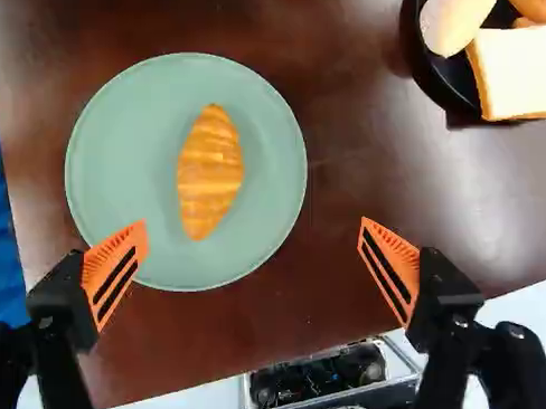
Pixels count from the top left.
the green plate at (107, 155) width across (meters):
0.259
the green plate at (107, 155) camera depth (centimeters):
29.4
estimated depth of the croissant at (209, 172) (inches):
10.3
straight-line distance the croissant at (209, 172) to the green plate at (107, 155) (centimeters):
12.4
